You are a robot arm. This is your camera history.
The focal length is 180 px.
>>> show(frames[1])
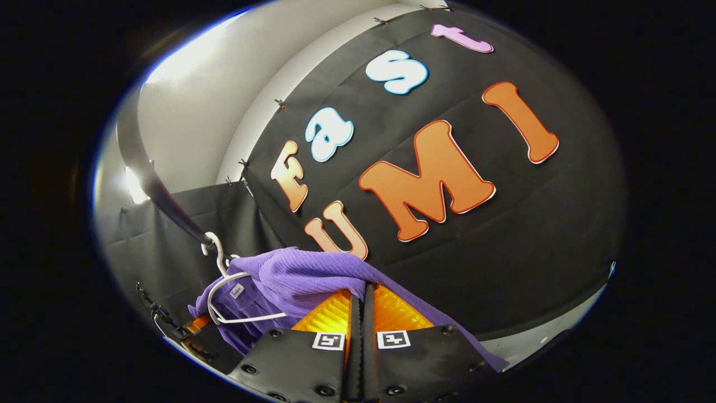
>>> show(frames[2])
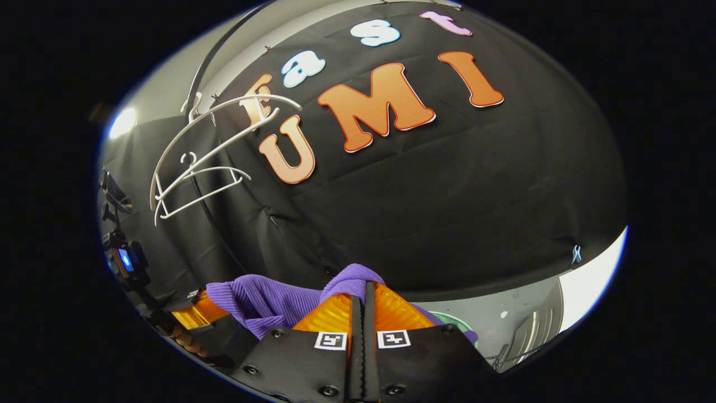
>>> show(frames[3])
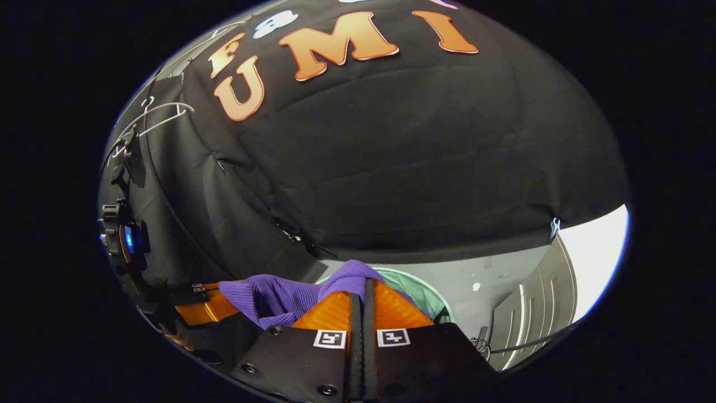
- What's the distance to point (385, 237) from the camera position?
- Approximately 857 millimeters
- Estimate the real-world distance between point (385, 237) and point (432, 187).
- Approximately 366 millimeters
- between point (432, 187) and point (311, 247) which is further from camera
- Point (311, 247)
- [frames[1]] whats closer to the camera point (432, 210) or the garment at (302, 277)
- The garment at (302, 277)
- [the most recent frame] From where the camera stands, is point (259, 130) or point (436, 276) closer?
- Point (259, 130)
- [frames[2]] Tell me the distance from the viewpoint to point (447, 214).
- Approximately 652 millimeters
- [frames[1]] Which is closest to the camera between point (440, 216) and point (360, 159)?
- Point (440, 216)
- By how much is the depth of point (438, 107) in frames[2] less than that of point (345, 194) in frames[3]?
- 241 millimeters
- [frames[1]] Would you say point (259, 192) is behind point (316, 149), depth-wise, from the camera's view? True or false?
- True
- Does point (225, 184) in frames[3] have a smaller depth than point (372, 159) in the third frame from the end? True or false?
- False
